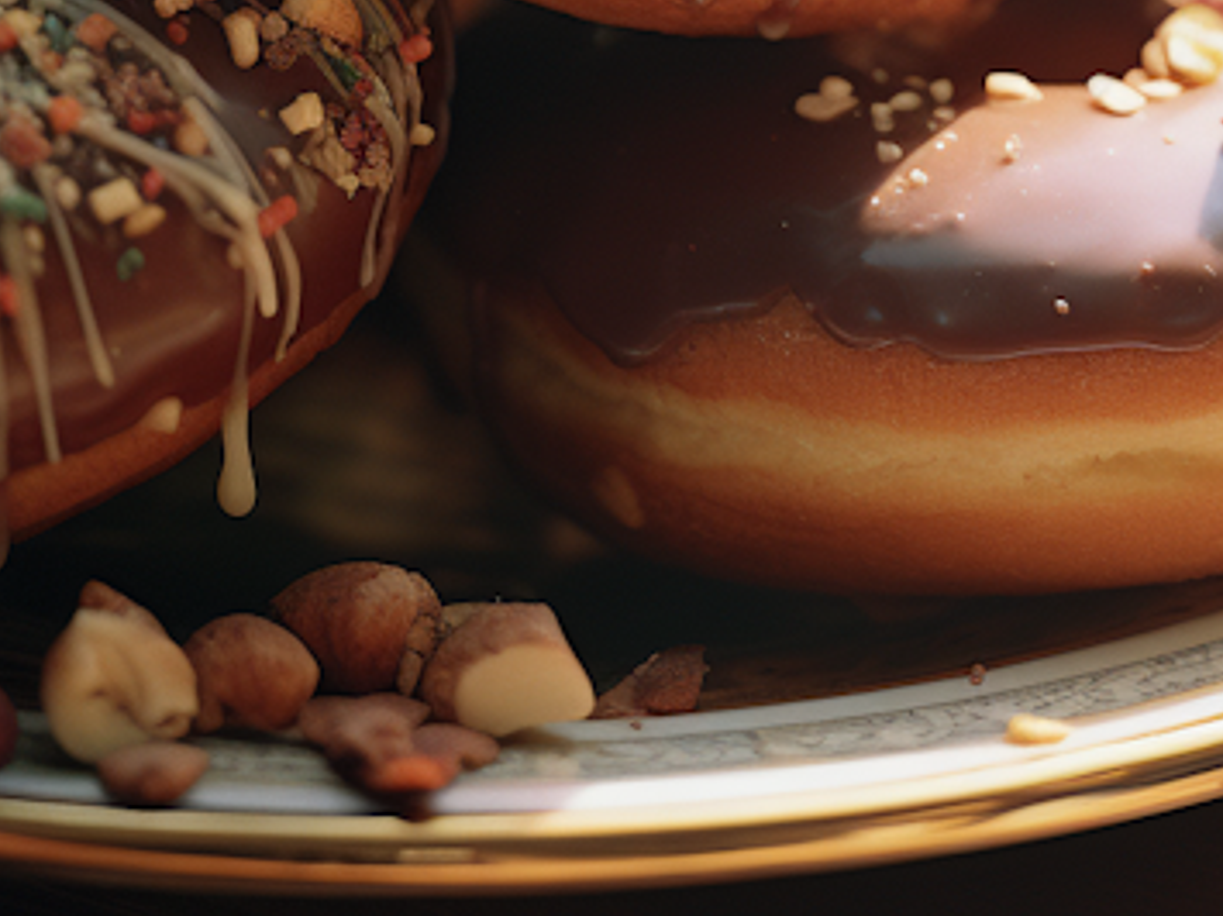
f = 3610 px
Q1. How wide is the scattered nut piece at pixel (x=504, y=673), for grasping purposes?
A1. 1.1 cm

Q2. distance camera the scattered nut piece at pixel (x=504, y=673)
A. 6.4 cm
B. 12.5 cm
C. 24.3 cm
D. 47.5 cm
A2. C

